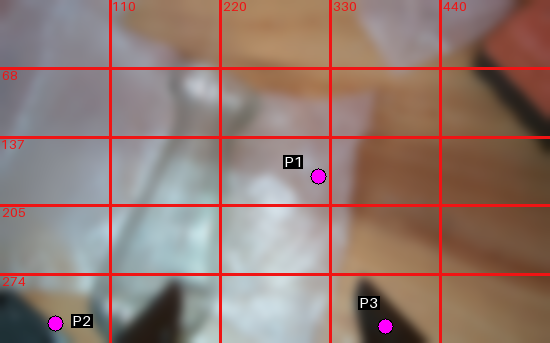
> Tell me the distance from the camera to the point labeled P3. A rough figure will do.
7cm
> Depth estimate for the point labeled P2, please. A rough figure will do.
29cm
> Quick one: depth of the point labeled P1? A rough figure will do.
24cm
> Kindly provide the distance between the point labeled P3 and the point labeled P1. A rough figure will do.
17cm
